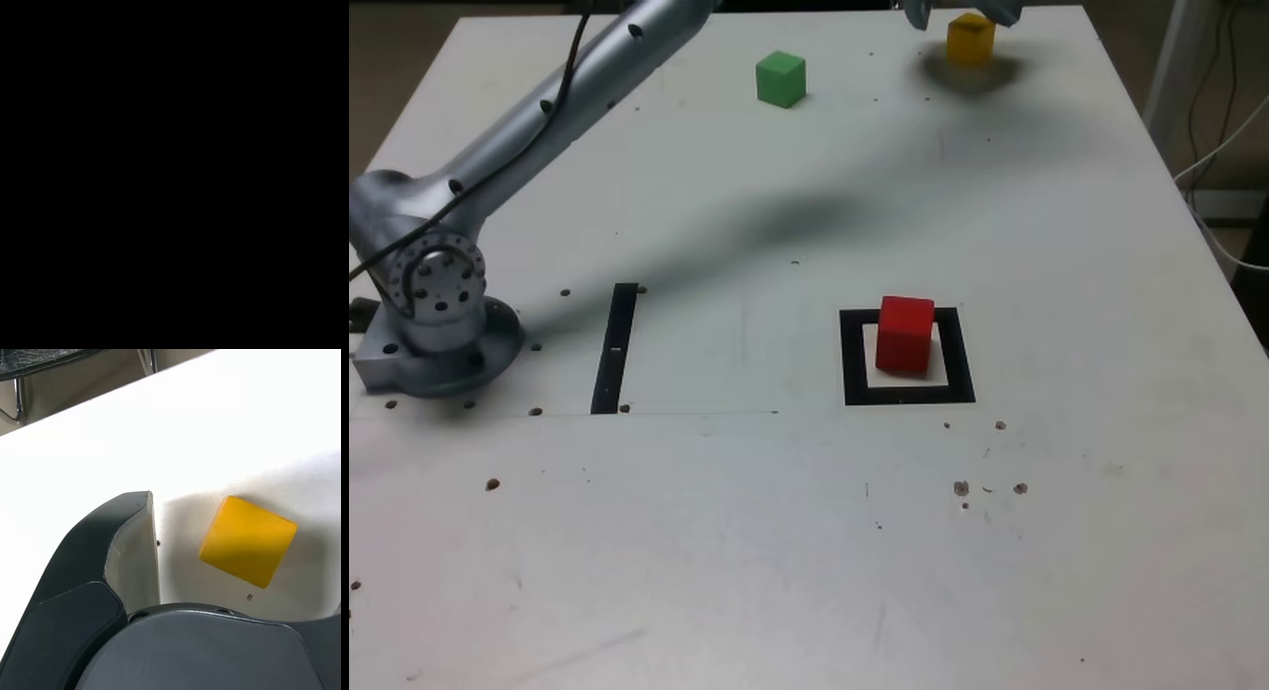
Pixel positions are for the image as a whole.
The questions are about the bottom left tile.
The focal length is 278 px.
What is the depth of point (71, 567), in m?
0.08
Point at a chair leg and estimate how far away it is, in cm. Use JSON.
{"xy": [18, 397], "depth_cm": 98.4}
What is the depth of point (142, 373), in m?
0.93
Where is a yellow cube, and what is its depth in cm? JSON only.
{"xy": [248, 541], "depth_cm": 16.2}
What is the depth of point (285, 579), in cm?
18.4
